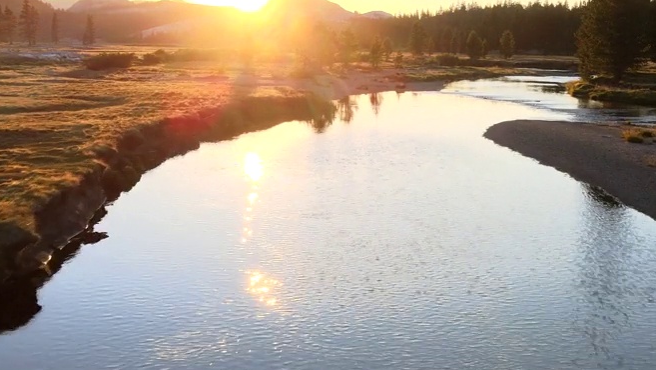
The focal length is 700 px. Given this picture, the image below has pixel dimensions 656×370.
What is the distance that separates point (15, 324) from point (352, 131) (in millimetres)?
50904

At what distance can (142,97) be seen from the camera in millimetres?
81024

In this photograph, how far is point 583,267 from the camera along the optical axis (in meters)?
28.1

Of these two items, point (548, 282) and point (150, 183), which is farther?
point (150, 183)

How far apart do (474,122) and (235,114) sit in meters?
26.1

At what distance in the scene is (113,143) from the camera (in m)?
51.1

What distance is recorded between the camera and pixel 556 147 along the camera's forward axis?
57.2 m

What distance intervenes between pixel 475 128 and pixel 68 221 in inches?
1821

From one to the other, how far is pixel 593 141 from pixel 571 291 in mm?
35730

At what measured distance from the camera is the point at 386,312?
23841 mm

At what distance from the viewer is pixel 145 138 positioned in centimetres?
5714

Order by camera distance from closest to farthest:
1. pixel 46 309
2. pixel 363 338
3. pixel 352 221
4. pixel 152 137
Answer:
pixel 363 338 → pixel 46 309 → pixel 352 221 → pixel 152 137

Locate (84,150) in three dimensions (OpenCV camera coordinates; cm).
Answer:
(-1499, -208, 4654)

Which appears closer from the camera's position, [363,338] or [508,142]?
[363,338]

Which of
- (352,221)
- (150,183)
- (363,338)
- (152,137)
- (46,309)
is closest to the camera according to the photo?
(363,338)

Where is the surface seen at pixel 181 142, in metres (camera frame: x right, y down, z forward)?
(-12.18, -3.53, 61.97)

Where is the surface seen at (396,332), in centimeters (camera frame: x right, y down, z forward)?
(222, 471, 2208)

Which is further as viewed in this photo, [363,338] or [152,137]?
[152,137]

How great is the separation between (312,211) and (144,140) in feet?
74.7

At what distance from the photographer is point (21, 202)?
33.3m

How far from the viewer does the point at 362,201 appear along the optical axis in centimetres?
4067

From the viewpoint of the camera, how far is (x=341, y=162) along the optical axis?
53719 millimetres

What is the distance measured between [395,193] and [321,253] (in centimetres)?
1276
